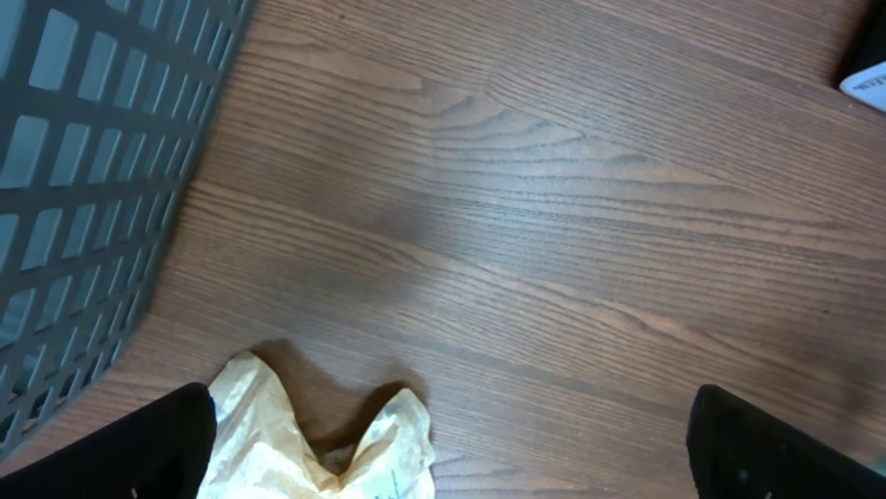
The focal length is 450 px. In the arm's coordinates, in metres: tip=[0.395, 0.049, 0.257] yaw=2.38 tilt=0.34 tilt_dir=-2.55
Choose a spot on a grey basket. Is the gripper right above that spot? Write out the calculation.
Grey basket: pixel (115, 64)
Spot straight below the gripper: (419, 252)
Offset right in the picture ≈ -0.129 m
Offset up in the picture ≈ 0.097 m
Picture right, in the arm's axes = (cos(yaw), sin(yaw)) = (cos(2.38), sin(2.38)) = (-0.724, 0.690)
Picture up, in the arm's axes = (-sin(yaw), cos(yaw)) = (-0.690, -0.724)
Move = offset right × picture right + offset up × picture up = -0.129 × (-0.724, 0.690) + 0.097 × (-0.690, -0.724) = (0.026, -0.159) m
Target = tip + move = (0.395, 0.049) + (0.026, -0.159) = (0.421, -0.110) m
Distance to move = √(0.026² + (-0.159)²) = 0.161 m
Lined up (within 0.02 m)? 0.161 ≥ 0.02, so no
